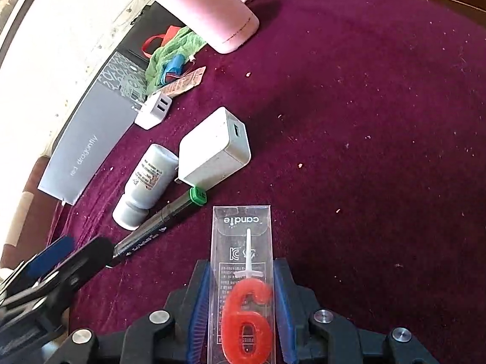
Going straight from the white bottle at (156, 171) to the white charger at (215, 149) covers 7.1 cm.
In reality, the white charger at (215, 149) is 6.0 cm wide.
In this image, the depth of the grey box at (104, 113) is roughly 36.6 cm.
